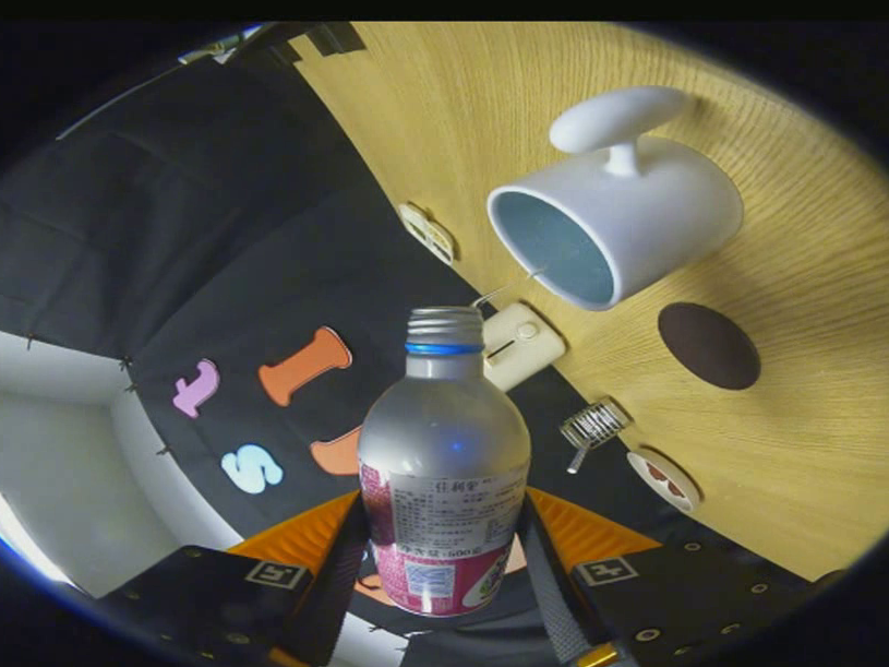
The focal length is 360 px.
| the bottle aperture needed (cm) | 5.7 |
